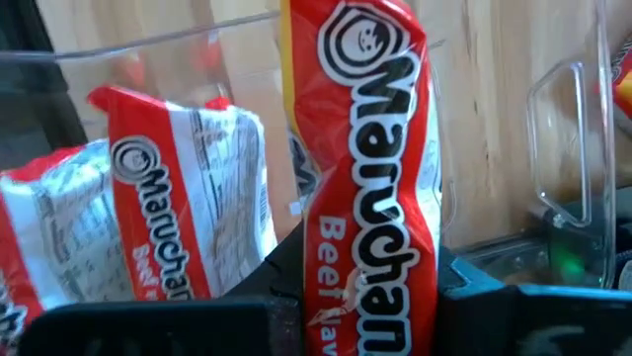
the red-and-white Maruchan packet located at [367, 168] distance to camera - 57 mm
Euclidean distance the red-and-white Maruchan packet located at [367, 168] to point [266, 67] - 172 mm
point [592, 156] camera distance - 256 mm
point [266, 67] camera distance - 208 mm
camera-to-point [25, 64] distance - 187 mm
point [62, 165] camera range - 119 mm
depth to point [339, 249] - 59 mm
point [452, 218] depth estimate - 249 mm
